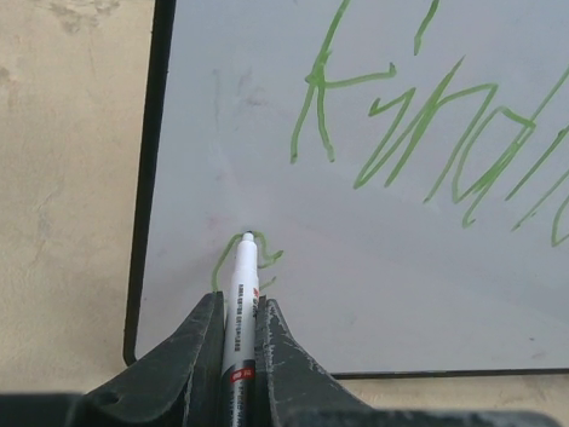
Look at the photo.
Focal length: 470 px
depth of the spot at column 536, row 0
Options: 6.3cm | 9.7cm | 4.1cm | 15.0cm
15.0cm
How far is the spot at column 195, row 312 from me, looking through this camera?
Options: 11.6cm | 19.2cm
11.6cm
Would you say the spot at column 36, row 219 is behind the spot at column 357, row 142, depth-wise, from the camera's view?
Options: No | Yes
Yes
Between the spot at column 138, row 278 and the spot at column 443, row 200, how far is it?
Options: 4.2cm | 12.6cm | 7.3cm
12.6cm
